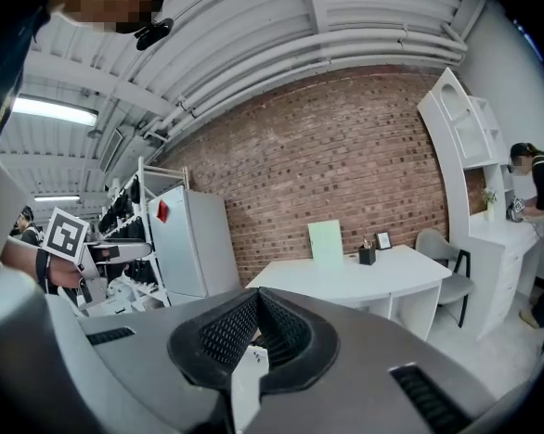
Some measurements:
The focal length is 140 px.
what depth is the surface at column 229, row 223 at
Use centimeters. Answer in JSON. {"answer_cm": 147}
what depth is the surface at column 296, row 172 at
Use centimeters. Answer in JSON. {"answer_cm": 123}
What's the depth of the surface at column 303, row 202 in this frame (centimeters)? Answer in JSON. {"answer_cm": 123}
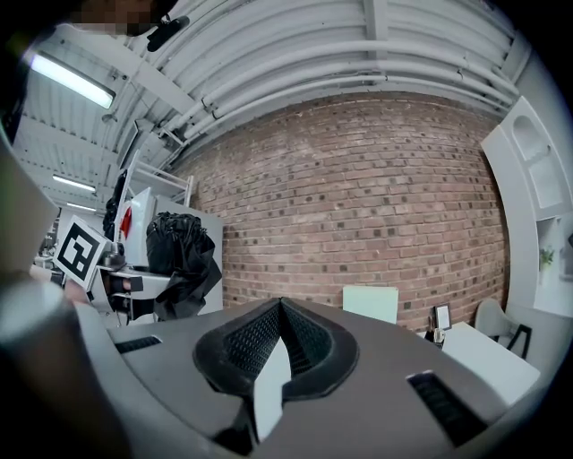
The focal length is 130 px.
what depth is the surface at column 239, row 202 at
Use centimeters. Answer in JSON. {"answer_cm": 99}
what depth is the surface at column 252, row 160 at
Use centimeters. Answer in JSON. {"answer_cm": 101}
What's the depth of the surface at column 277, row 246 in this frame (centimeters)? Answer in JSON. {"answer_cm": 84}
